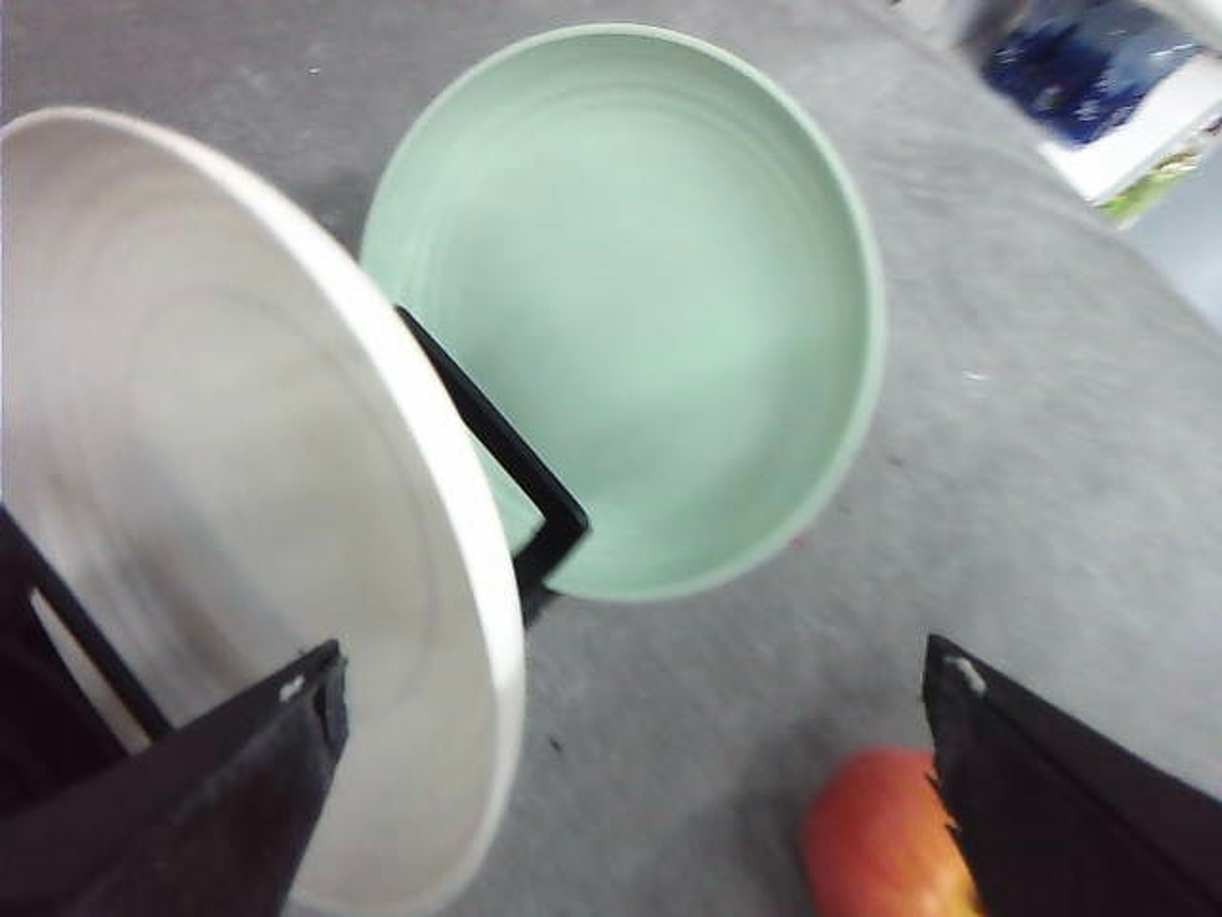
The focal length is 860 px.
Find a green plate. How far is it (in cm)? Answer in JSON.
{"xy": [613, 218], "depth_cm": 33.3}
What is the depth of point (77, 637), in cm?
23.1
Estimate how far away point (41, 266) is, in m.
0.23
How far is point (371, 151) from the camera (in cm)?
43.9
